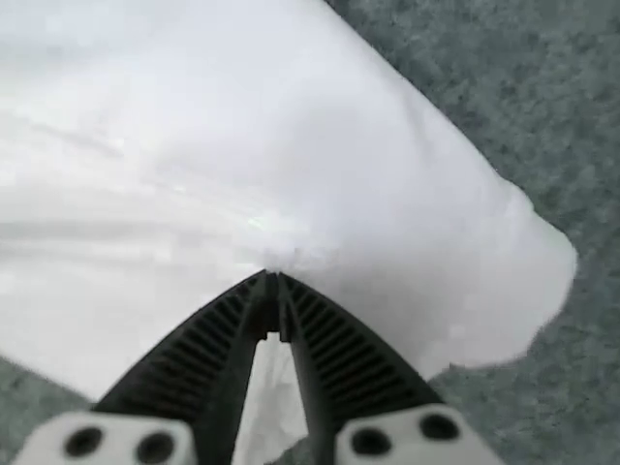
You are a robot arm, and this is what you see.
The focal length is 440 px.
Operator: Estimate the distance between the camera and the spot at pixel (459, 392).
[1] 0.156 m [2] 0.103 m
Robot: [1]
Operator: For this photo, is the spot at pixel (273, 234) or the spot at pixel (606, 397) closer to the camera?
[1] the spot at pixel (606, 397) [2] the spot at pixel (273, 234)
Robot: [2]
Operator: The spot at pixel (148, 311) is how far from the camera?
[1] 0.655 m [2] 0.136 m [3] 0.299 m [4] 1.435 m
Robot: [2]
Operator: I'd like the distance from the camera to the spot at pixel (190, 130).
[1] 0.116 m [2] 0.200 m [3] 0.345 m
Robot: [1]
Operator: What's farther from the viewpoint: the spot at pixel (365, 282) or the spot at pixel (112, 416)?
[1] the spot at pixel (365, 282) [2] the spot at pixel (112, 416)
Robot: [1]
